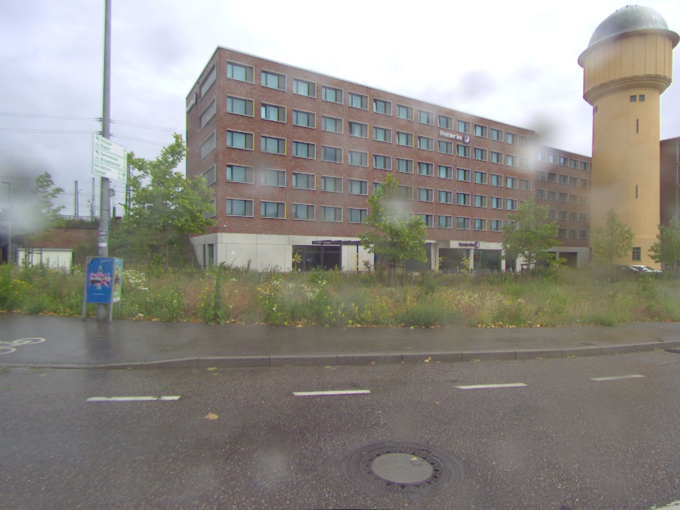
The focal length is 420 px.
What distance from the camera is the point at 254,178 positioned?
131ft

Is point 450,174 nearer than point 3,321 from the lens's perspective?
No

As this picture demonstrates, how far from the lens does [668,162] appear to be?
65.7m

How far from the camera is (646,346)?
26.0 ft

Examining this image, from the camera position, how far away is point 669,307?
41.9ft

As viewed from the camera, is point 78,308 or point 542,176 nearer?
point 78,308

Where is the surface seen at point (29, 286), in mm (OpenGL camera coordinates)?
(-7041, -684, -9737)

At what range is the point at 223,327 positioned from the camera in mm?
8694

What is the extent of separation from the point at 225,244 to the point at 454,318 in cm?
3211

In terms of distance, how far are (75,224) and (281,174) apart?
23.8 m

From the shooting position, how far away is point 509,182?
59395 millimetres

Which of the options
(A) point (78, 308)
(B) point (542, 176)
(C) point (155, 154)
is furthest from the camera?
(B) point (542, 176)

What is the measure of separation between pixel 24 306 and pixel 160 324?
325 cm

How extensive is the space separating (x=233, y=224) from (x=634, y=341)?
34.8m

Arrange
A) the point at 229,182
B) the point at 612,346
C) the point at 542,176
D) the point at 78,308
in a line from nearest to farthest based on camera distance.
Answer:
1. the point at 612,346
2. the point at 78,308
3. the point at 229,182
4. the point at 542,176

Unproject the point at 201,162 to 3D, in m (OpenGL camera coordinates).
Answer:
(-13.91, 8.89, -42.64)

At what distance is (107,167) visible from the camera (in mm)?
8634

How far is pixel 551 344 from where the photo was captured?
7119 mm

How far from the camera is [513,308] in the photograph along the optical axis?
9887mm

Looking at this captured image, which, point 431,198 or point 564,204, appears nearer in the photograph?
point 431,198

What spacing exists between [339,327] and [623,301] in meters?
8.20

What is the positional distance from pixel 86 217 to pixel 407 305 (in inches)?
1894

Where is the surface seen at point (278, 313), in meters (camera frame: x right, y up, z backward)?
(-1.27, -1.15, -8.64)
